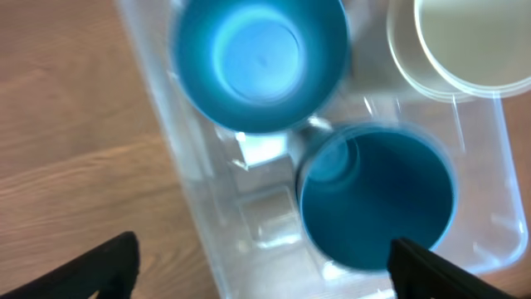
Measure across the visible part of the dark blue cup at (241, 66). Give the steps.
Physical size ≈ 16.4 cm
Endpoints: (173, 66), (344, 66)
Size in pixels = 344 - 173 = 171 px
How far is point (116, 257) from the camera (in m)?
0.08
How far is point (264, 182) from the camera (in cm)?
36.6
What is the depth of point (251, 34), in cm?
31.0
